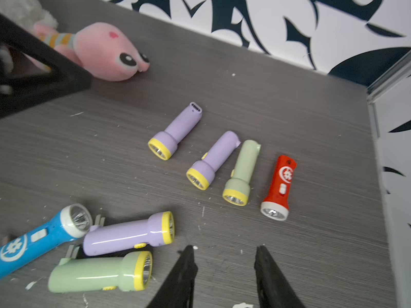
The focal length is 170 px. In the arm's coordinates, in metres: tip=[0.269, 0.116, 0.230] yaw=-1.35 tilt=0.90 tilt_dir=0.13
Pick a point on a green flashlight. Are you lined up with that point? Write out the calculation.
Green flashlight: at (98, 271)
Spot straight below the gripper: (215, 245)
Offset right in the picture ≈ -0.157 m
Offset up in the picture ≈ -0.031 m
Picture right, in the arm's axes = (cos(yaw), sin(yaw)) = (cos(-1.35), sin(-1.35)) = (0.219, -0.976)
Picture up, in the arm's axes = (-sin(yaw), cos(yaw)) = (0.976, 0.219)
Move = offset right × picture right + offset up × picture up = -0.157 × (0.219, -0.976) + (-0.031) × (0.976, 0.219) = (-0.065, 0.146) m
Target = tip + move = (0.269, 0.116) + (-0.065, 0.146) = (0.204, 0.262) m
Distance to move = √((-0.065)² + 0.146²) = 0.160 m
Lined up (within 0.02 m)? 0.160 ≥ 0.02, so no
